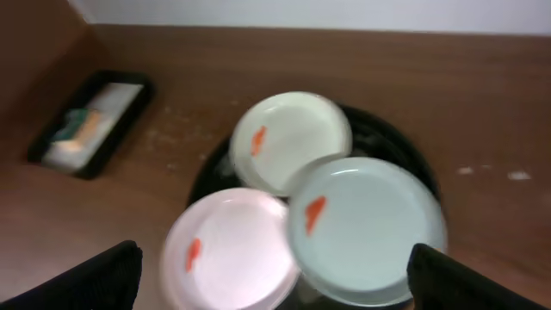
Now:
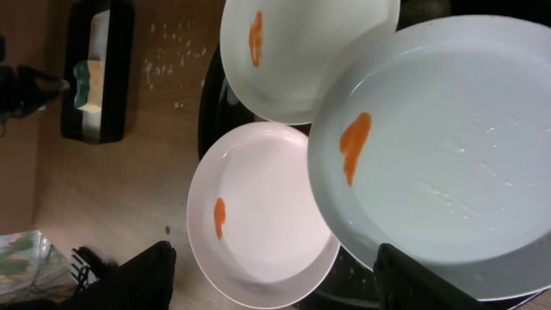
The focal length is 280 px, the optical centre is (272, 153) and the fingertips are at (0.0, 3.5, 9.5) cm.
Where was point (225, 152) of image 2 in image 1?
[214, 205]
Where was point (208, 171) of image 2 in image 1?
[194, 216]
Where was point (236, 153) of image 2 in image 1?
[222, 207]
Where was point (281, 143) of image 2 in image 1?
[259, 206]
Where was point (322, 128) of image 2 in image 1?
[295, 200]
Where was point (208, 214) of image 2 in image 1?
[181, 251]
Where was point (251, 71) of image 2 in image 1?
[249, 158]
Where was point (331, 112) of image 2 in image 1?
[302, 191]
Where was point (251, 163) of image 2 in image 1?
[232, 216]
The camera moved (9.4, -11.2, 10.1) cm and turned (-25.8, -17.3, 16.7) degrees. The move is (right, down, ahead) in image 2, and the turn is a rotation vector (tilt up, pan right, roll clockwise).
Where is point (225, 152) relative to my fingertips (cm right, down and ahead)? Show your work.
Match in image 1: (214, 205)
Lens distortion: small
Without the rotation = (214, 205) rotated by (25.8, 17.3, -16.7) degrees = (298, 80)
Disparity in x = 298 − 225 = 73 px
Pixels from centre = 298 − 272 = 26 px
Depth = (focal length × move right − pixels from centre × move ahead) / disparity = (280 × 9.4 − 26 × 10.1) / 73 = (2632 − 262.6) / 73 = 2369.4 / 73 = 32.5 cm
Right of the camera = (x − centre x) × depth / focal length = (225 − 272) × 32.5 / 280 = -5.5 cm
Down from the camera = (y − centre y) × depth / focal length = (152 − 153) × 32.5 / 280 = -0.1 cm
From the fingertips = (right, down, depth) − fingertips = (-5.5, -0.1, 32.5) − (0.0, 3.5, 9.5) = (-5.5, -3.6, 23.0) cm
Would the fingertips close on that exact spot? no
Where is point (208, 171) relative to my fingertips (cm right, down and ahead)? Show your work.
Match in image 1: (194, 216)
Lens distortion: small
Without the rotation = (194, 216) rotated by (25.8, 17.3, -16.7) degrees = (283, 95)
Disparity in y = 95 − 171 = -76 px
Pixels from centre = 95 − 153 = -58 px
Depth = (focal length × move down − pixels from centre × move ahead) / disparity = (280 × (-11.2) − (-58) × 10.1) / (-76) = (-3136 − (-585.8)) / (-76) = -2550.2 / (-76) = 33.6 cm
Right of the camera = (x − centre x) × depth / focal length = (208 − 272) × 33.6 / 280 = -7.7 cm
Down from the camera = (y − centre y) × depth / focal length = (171 − 153) × 33.6 / 280 = 2.2 cm
From the fingertips = (right, down, depth) − fingertips = (-7.7, 2.2, 33.6) − (0.0, 3.5, 9.5) = (-7.7, -1.3, 24.1) cm
Would the fingertips close on that exact spot? no
